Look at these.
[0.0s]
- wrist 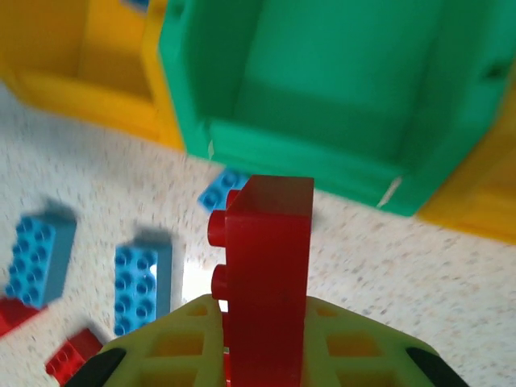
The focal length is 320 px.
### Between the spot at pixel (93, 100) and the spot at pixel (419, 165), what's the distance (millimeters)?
Approximately 171 mm.

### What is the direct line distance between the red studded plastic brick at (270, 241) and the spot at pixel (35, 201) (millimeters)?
Roughly 248 mm in a straight line.

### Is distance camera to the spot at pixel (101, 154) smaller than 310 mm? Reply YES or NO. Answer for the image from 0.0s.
YES

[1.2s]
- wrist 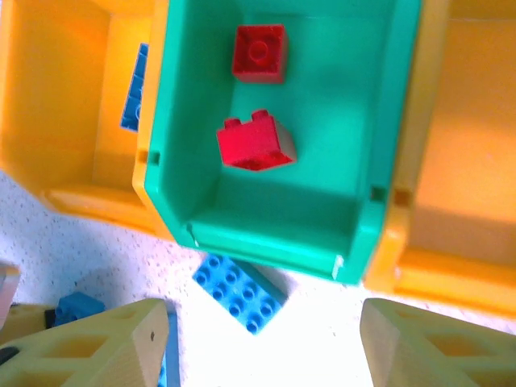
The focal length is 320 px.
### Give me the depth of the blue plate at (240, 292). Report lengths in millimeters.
The depth is 215 mm.

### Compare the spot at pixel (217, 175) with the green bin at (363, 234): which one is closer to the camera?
It looks like the green bin at (363, 234) is nearer.

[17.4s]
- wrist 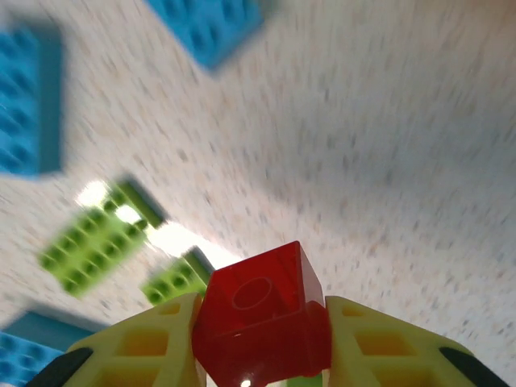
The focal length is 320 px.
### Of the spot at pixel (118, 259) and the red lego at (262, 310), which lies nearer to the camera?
The red lego at (262, 310) is nearer.

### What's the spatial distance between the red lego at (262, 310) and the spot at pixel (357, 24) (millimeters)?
124 mm

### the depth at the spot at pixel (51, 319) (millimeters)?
Looks like 183 mm.

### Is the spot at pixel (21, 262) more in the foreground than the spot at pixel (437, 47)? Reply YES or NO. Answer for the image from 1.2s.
NO

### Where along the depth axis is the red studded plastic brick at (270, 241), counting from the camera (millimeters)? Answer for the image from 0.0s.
68 mm, roughly.

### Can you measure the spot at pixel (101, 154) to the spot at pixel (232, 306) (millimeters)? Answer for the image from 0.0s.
They're about 193 mm apart.

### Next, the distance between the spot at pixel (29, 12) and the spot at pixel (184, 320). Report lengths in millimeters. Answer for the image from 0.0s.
They're about 204 mm apart.

